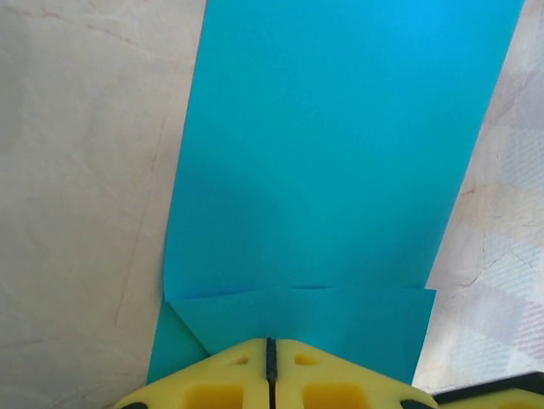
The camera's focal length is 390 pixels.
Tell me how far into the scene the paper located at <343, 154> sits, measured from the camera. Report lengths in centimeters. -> 9.4 cm
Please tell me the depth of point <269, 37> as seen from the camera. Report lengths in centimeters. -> 7.2 cm
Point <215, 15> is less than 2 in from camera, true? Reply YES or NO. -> NO
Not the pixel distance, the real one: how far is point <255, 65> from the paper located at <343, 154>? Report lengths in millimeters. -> 33 mm
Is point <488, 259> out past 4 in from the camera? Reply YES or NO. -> YES
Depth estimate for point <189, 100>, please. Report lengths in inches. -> 2.6 in
